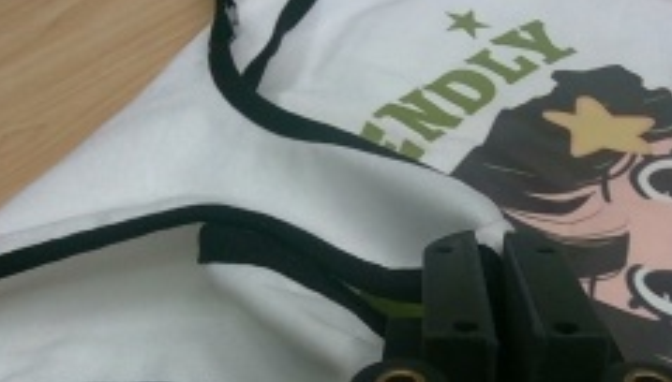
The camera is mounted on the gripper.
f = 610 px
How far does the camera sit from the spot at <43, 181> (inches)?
8.1

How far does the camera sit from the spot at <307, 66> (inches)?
9.7

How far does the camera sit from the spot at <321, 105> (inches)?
8.9

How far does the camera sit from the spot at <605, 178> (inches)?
7.4

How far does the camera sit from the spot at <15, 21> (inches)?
11.8

